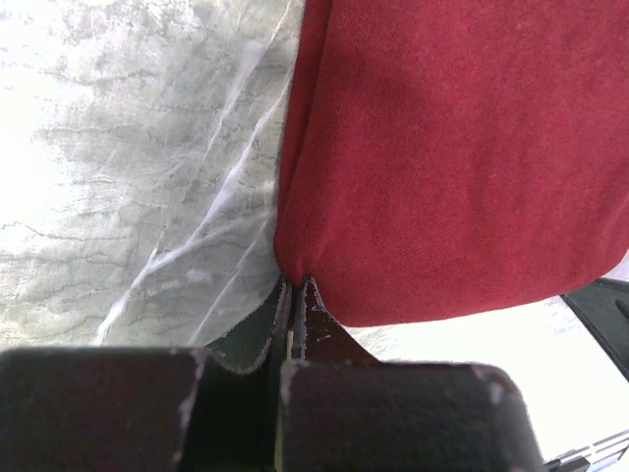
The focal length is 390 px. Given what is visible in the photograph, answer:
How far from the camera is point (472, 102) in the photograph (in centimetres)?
14.9

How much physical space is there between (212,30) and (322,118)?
0.04 m

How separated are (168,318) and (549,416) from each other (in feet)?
1.35

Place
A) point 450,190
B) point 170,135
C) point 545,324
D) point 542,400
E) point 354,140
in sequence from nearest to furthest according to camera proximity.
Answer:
point 170,135 → point 354,140 → point 450,190 → point 545,324 → point 542,400

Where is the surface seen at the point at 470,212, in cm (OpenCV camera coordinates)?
(7.1, -1.2, 17.3)

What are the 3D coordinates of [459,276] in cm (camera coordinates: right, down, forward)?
(7.1, 1.9, 18.7)

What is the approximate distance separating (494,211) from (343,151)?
0.09 meters

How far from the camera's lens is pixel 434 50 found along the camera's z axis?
131mm

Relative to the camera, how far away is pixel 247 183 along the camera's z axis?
12.8cm

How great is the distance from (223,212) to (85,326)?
5.7 cm

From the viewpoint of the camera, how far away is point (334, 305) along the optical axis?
0.527 feet

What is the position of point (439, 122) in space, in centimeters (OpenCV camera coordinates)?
(4.8, -4.4, 14.5)

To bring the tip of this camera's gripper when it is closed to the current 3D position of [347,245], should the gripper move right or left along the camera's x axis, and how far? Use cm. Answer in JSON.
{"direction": "right", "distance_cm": 1.9}

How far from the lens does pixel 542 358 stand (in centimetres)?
31.1

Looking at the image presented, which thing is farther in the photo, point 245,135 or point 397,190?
point 397,190

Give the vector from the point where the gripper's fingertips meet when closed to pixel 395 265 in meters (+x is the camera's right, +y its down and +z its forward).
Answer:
(0.041, -0.006, 0.015)

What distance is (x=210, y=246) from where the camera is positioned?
13.1 cm

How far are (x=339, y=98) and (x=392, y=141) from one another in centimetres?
2.7

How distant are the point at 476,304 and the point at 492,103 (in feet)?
0.34

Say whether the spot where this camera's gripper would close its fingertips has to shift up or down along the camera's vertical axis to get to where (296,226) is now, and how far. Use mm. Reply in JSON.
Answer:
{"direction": "up", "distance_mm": 22}

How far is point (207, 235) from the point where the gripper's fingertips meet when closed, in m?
0.04

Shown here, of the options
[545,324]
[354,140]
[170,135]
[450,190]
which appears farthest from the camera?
[545,324]

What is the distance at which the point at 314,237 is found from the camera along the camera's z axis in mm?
139

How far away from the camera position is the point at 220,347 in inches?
3.14

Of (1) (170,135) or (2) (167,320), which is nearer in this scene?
(1) (170,135)

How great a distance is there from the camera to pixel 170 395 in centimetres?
3.2
